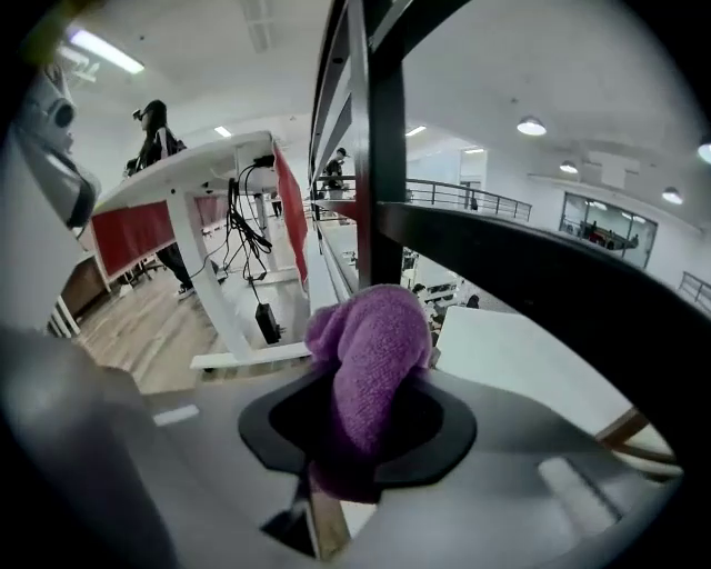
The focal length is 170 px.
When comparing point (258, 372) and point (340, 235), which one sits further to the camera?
point (340, 235)

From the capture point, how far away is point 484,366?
1.490 metres

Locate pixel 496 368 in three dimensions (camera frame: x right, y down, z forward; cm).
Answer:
(142.2, 91.3, 134.9)

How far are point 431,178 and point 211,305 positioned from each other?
275.42 inches

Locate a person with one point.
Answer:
(156, 128)

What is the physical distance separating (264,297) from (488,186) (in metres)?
5.698

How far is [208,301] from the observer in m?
0.430

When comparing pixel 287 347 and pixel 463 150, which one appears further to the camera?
pixel 463 150

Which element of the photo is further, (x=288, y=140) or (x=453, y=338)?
(x=288, y=140)

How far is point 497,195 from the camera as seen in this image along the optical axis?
3571mm

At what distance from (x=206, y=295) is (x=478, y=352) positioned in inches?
91.15

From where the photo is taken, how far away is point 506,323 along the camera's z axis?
128.2 centimetres

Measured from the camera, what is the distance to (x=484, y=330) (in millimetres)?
1520

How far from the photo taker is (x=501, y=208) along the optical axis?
395.1cm

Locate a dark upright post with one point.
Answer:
[387, 146]

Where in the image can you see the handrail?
(554,278)

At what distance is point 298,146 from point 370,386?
8.364 m

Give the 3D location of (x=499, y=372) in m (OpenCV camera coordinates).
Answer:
(1.435, 0.945, 1.300)

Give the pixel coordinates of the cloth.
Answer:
(371, 357)

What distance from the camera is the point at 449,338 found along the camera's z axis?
2.057 m

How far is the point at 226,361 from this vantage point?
0.556 meters
